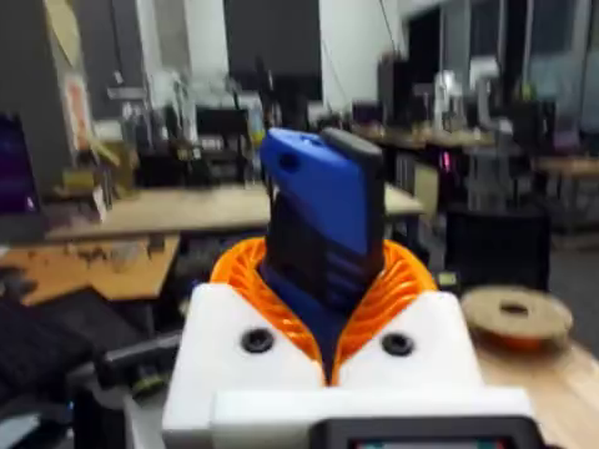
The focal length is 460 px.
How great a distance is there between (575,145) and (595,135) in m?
0.383

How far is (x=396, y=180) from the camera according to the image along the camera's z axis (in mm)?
5213

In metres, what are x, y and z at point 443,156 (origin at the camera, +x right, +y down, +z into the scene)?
(1.485, -0.702, 4.634)

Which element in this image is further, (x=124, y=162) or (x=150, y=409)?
(x=124, y=162)

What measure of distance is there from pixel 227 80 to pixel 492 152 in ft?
10.937

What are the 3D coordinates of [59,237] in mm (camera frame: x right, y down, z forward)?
(-1106, 60, 2150)

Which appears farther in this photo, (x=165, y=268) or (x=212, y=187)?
(x=212, y=187)

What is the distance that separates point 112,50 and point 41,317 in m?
5.077

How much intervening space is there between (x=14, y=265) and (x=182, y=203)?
3.506 ft

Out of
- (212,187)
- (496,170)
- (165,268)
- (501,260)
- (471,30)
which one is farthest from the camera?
(471,30)

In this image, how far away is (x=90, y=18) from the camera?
5141mm

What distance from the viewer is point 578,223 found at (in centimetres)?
428.5

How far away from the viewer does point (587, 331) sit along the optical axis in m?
2.529

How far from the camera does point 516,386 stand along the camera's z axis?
724 millimetres

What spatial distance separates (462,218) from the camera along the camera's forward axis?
6.279 ft

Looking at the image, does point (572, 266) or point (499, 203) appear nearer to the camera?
point (572, 266)

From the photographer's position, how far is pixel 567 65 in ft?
17.366

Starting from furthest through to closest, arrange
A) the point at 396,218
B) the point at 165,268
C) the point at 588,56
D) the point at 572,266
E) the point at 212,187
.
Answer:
the point at 588,56
the point at 572,266
the point at 212,187
the point at 396,218
the point at 165,268

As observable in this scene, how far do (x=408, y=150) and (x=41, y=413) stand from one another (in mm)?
5258

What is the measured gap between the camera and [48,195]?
7.890ft

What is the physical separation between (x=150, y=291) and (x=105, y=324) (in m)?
0.414

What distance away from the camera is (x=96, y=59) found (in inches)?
206.32

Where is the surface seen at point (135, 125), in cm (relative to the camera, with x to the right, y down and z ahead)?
(-167.1, -101.6, 471.1)
